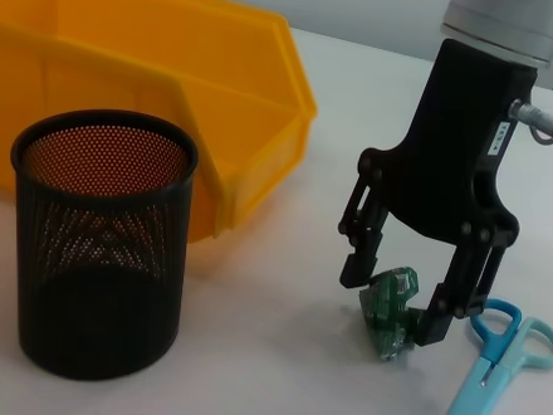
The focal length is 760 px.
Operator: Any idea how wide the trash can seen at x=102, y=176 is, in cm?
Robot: Just about 7.5 centimetres.
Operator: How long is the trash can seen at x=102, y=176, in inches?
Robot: Around 5.0 inches, longest side.
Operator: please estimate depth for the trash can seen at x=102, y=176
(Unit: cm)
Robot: That's 39.7 centimetres.
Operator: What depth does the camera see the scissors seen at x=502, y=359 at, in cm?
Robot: Estimated at 40.7 centimetres.
